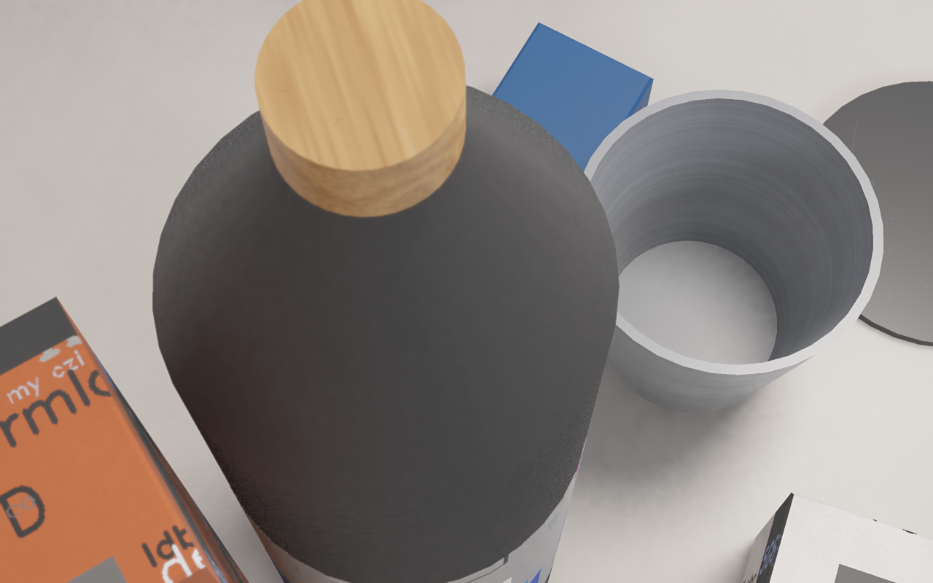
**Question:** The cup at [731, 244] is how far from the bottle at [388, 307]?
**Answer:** Approximately 311 mm.

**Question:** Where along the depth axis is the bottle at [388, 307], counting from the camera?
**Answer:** It's about 250 mm away.

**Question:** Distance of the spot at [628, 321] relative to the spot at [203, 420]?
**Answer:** Looks like 273 mm.

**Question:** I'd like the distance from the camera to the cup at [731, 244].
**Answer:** Around 543 mm.

